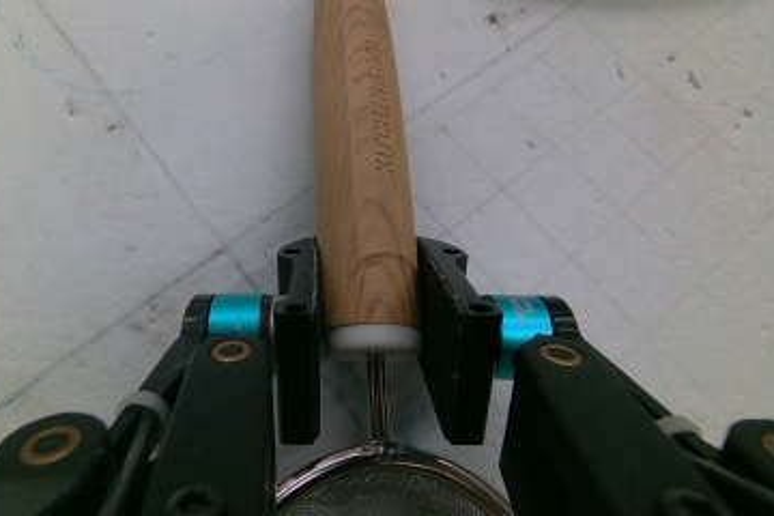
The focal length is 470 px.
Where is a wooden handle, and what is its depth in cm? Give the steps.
Location: (368, 244)
Opposite edges: (318, 164), (404, 162)
Size in pixels = sqrt((404 - 318)**2 + (164 - 162)**2) = 86 px
True size ~ 1.7 cm
Distance from the camera = focal length * true size / size in pixels = 470 * 1.7 / 86 = 9.3 cm
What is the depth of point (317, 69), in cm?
11.1
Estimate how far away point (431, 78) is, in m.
0.134
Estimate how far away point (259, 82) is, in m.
0.133
